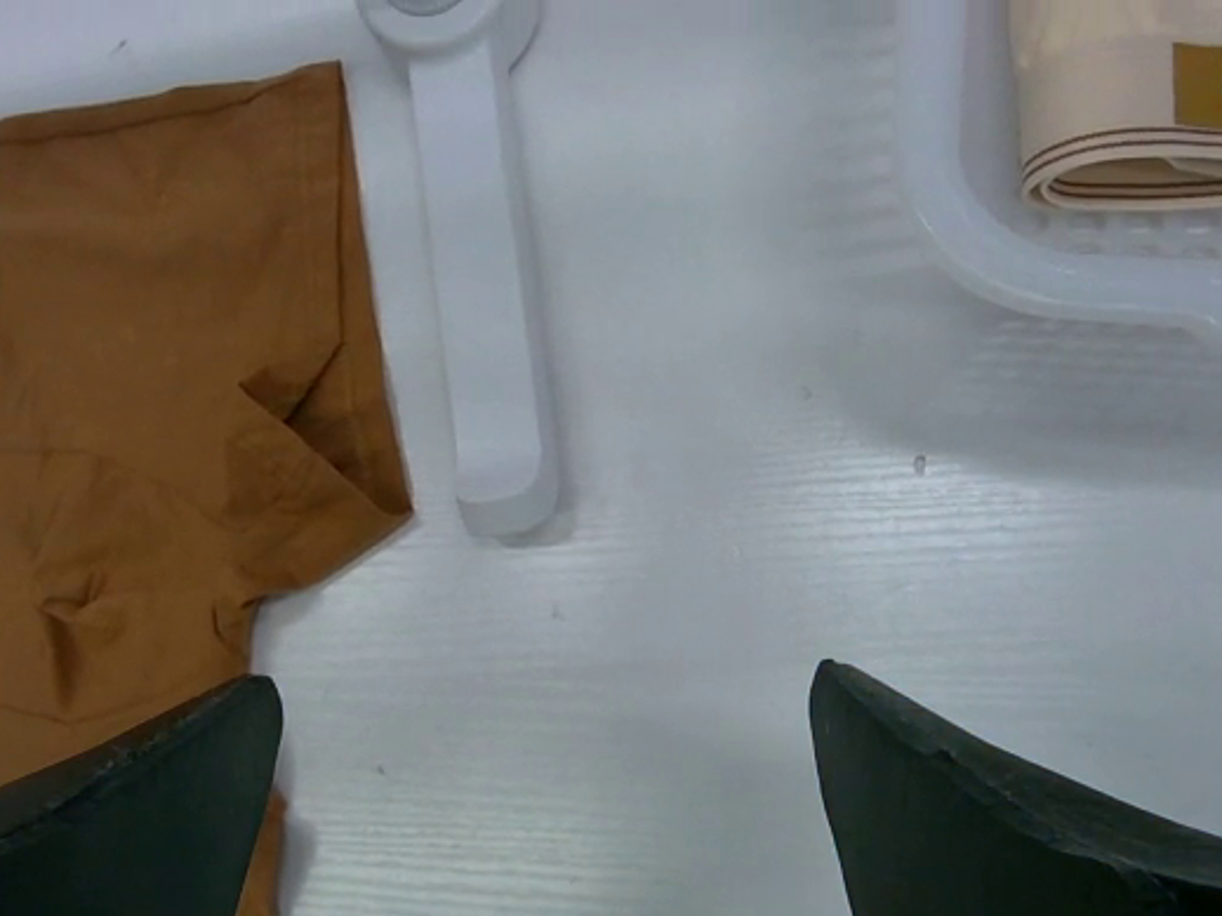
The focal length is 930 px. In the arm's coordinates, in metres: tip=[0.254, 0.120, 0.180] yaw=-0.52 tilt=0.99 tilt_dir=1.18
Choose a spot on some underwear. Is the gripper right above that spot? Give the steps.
Underwear: at (128, 436)
Going straight down, the gripper lands at: (658, 679)
Error right in the image ≈ -0.192 m
Error up in the image ≈ 0.090 m
Image right, in the arm's axes = (cos(yaw), sin(yaw)) = (cos(-0.52), sin(-0.52)) = (0.868, -0.497)
Image up, in the arm's axes = (-sin(yaw), cos(yaw)) = (0.497, 0.868)
Move = error right × image right + error up × image up = -0.192 × (0.868, -0.497) + 0.090 × (0.497, 0.868) = (-0.122, 0.174) m
Target = tip + move = (0.254, 0.120) + (-0.122, 0.174) = (0.132, 0.294) m
Distance to move = √((-0.122)² + 0.174²) = 0.213 m
Lined up (within 0.02 m)? 0.213 ≥ 0.02, so no
